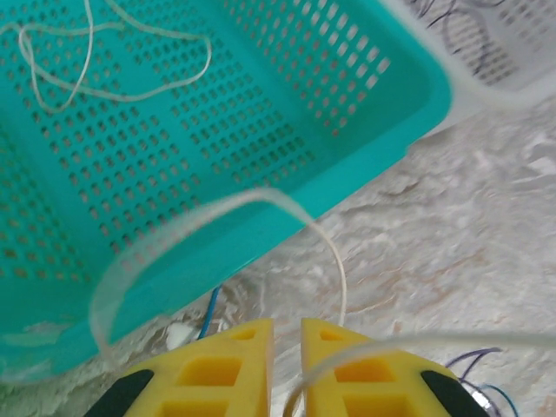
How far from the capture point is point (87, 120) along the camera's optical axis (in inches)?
10.17

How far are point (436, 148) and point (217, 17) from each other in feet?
0.777

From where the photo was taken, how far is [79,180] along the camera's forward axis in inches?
9.48

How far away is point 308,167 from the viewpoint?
0.278m

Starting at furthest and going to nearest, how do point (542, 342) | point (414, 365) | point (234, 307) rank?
1. point (542, 342)
2. point (234, 307)
3. point (414, 365)

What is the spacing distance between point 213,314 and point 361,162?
0.141 metres

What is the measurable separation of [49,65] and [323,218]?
0.250 metres

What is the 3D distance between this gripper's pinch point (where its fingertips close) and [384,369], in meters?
0.033

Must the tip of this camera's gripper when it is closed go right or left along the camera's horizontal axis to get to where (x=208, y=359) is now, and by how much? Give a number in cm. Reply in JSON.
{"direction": "left", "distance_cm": 1.7}

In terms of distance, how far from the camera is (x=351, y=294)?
24.9 cm

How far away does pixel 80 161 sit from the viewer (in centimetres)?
24.6

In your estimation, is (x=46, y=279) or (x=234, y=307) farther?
(x=234, y=307)

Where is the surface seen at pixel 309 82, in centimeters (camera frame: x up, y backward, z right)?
(10.1, -27.1, 2.2)

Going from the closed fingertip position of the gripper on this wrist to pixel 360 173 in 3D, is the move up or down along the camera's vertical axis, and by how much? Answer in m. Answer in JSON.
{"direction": "up", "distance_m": 0.052}

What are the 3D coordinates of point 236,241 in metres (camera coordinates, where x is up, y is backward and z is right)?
(-0.013, -0.141, -0.019)

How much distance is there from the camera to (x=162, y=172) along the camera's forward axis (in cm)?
25.6

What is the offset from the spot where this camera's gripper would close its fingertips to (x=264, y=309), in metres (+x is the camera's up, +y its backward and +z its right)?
(-0.034, -0.142, -0.014)

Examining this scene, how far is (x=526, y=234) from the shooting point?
0.970 ft

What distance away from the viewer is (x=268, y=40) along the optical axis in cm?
28.6

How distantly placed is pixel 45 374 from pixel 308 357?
99mm

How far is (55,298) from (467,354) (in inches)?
10.54

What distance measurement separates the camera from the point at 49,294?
0.159 m

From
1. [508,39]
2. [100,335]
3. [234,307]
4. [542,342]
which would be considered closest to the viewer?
[100,335]

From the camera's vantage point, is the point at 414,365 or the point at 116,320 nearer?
the point at 414,365

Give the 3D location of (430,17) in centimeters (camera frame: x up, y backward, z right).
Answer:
(20.9, -36.9, 16.2)

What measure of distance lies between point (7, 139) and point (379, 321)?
28.8cm

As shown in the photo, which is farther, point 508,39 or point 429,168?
point 508,39
